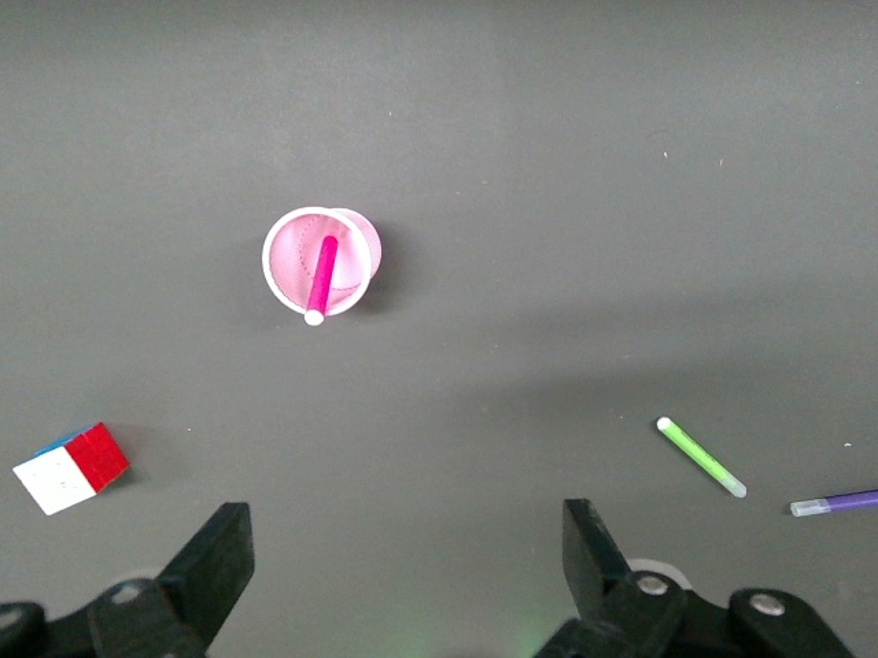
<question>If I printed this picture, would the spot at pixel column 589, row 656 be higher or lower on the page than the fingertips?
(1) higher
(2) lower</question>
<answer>(2) lower</answer>
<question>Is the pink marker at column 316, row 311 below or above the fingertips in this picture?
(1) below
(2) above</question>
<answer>(2) above</answer>
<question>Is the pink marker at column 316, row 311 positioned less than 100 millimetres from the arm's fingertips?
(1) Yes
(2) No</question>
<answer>(2) No</answer>
